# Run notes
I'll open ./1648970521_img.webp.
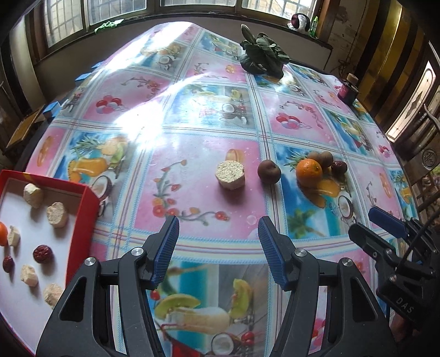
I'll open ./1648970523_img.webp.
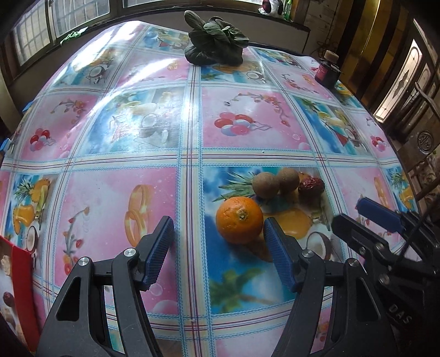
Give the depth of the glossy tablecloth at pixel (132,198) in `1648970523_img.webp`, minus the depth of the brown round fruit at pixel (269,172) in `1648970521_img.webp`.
-3.3 centimetres
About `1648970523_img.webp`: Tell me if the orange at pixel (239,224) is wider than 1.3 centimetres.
yes
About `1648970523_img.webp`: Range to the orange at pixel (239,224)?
10.4 centimetres
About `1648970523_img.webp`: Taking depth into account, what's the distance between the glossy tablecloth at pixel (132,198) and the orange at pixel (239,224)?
9.1 centimetres
